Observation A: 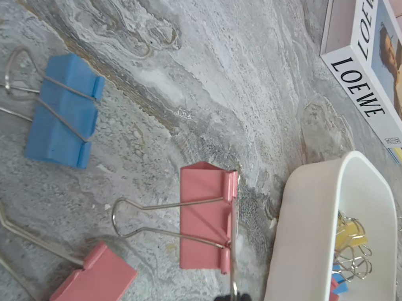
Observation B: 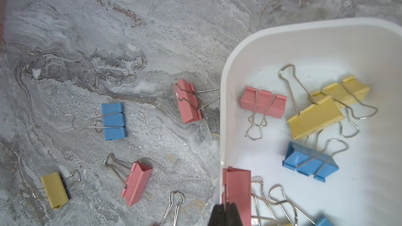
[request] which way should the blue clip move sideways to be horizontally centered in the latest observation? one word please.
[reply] right
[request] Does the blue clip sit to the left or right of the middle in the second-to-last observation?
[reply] left
